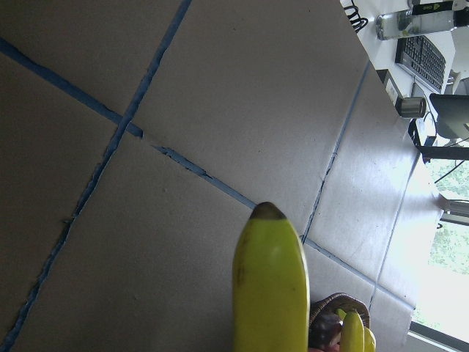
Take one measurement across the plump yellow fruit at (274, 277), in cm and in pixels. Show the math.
True size ≈ 3.5 cm
Opposite edges: (232, 277), (307, 277)
Apparent size = 307 − 232 = 75 px
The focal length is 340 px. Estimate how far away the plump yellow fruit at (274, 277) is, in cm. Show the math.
Depth = focal length × true size / apparent size = 340 × 3.5 / 75 = 15.9 cm
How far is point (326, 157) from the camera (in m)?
0.635
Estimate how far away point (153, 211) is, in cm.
39.0
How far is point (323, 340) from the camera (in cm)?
59.5
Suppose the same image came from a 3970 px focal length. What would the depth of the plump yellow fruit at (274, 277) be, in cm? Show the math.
Depth = focal length × true size / apparent size = 3970 × 3.5 / 75 = 185.3 cm
